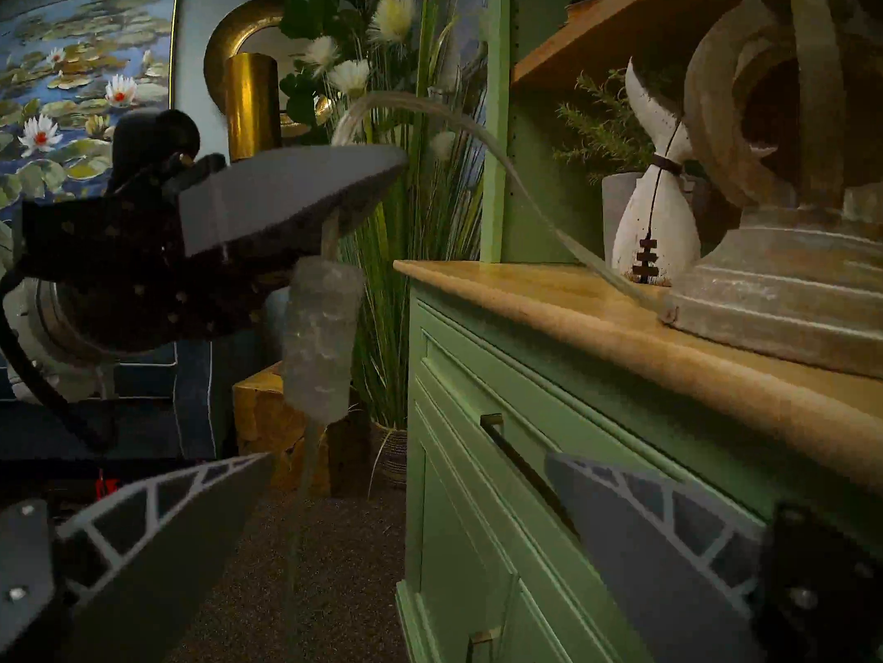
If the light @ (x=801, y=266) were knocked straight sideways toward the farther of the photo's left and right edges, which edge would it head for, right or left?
Left
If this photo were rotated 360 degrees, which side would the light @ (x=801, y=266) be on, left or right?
Right
